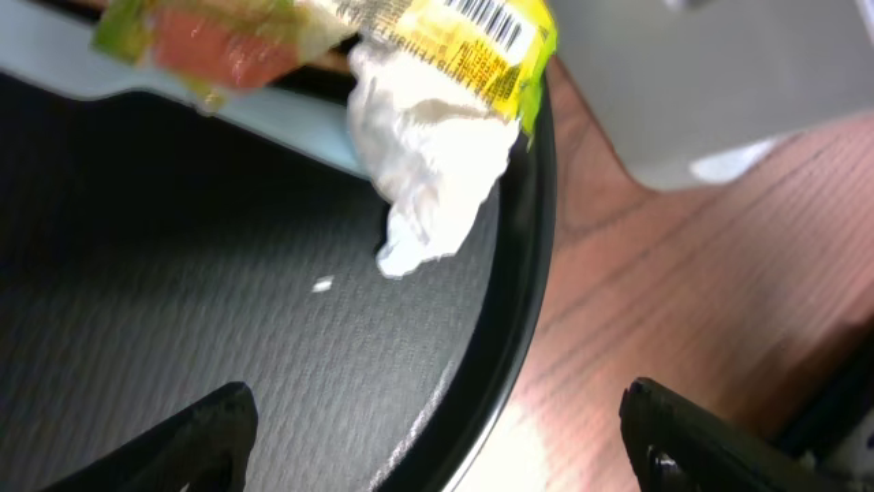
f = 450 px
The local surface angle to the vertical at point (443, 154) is 64 degrees.
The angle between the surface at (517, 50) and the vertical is 70 degrees.
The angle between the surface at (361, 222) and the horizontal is 0 degrees.
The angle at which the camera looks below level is 73 degrees.
